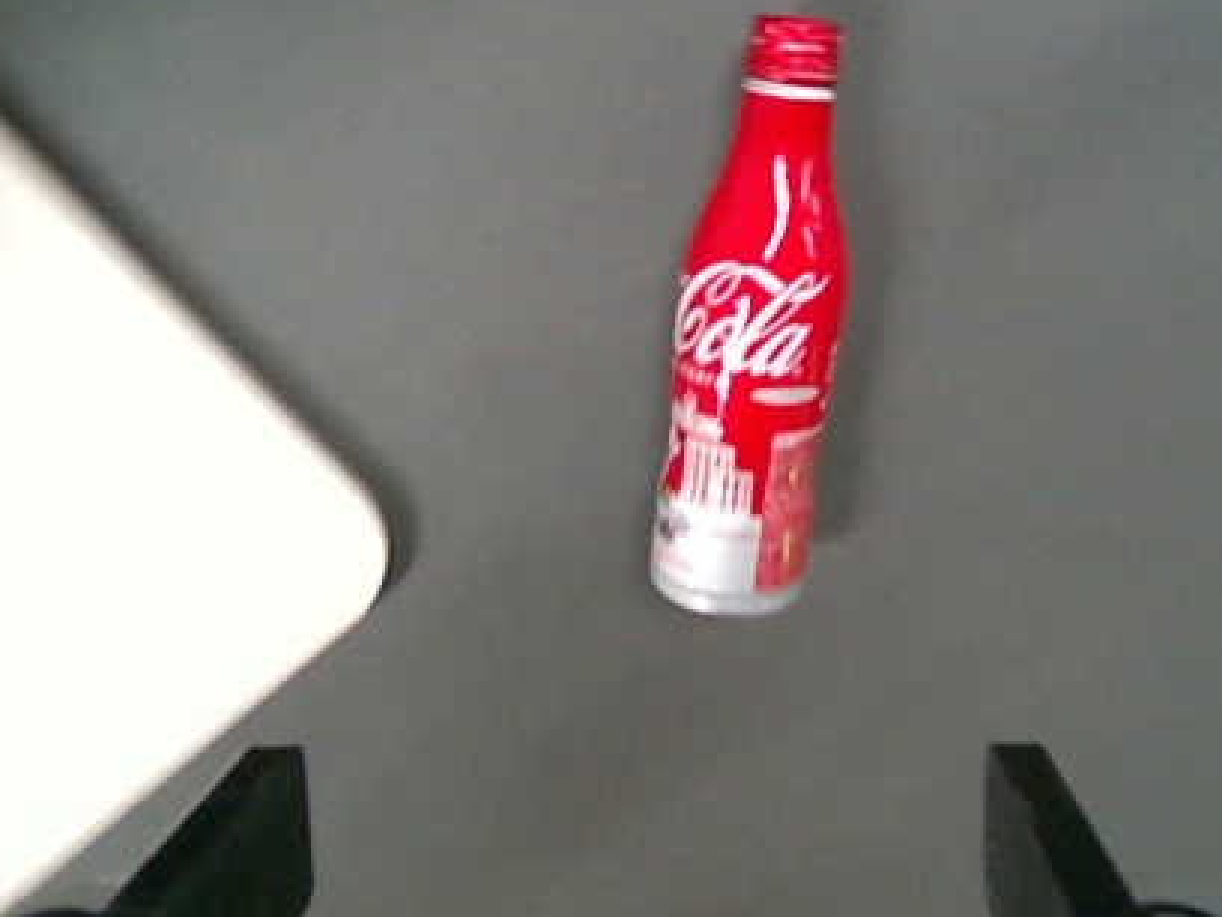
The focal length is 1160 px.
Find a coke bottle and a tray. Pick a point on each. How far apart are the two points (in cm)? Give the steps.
Coke bottle: at (754, 342), depth ≈ 35.6 cm
Tray: at (4, 524), depth ≈ 41.9 cm
Gap across the image ≈ 28.0 cm
Depth gap = 41.9 − 35.6 = 6.3 cm
Total distance = √(gap across the image² + depth gap²) = √(28.0² + 6.3²) = 28.7 cm
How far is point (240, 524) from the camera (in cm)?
42.0
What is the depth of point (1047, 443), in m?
0.417
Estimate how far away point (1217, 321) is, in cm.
40.2
